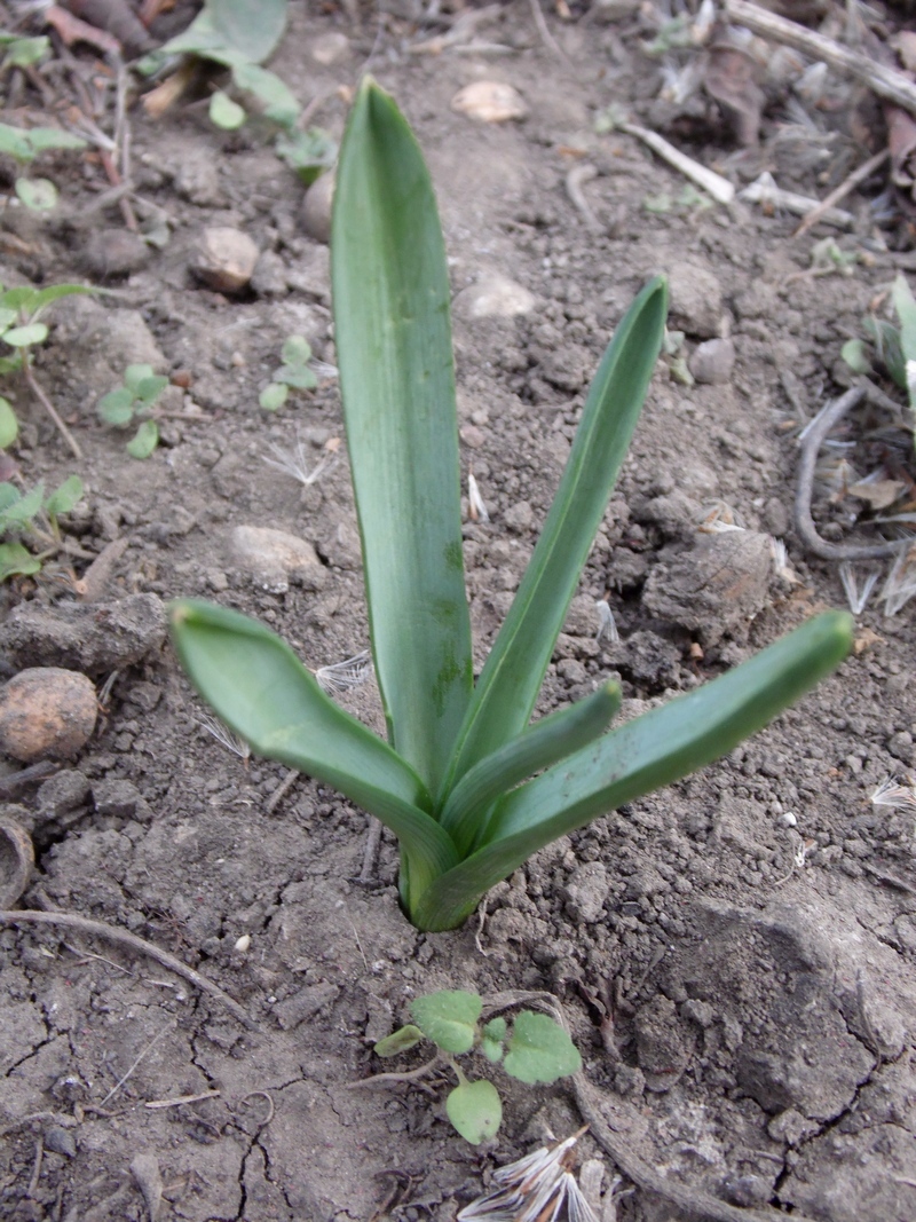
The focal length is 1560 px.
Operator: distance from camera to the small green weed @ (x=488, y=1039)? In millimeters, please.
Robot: 243 mm
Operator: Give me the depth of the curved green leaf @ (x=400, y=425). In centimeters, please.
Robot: 25.6 cm
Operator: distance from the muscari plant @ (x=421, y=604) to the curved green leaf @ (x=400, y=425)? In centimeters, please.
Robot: 3.0 cm
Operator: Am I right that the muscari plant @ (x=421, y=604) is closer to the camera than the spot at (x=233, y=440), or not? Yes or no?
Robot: yes
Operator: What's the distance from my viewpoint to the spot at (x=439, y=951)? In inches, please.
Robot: 10.4 in
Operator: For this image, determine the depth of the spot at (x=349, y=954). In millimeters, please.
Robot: 264 mm
